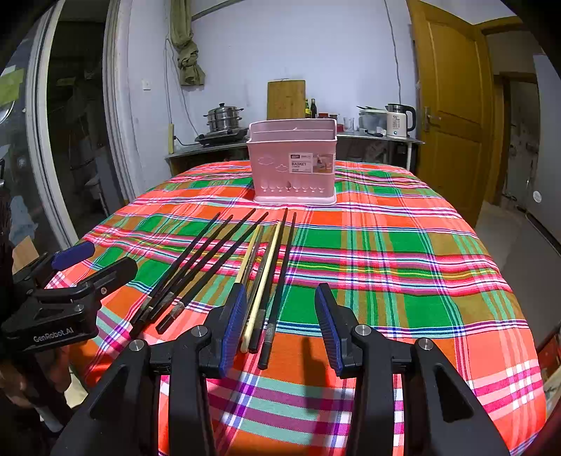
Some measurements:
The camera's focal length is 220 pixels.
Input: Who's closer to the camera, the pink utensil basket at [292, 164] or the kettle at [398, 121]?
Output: pink utensil basket
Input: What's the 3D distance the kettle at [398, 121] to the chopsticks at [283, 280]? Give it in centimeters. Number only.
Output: 139.7
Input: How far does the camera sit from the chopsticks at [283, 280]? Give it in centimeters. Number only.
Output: 20.9
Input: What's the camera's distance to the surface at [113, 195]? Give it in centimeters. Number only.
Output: 160.8
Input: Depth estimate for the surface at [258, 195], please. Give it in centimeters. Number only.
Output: 38.0
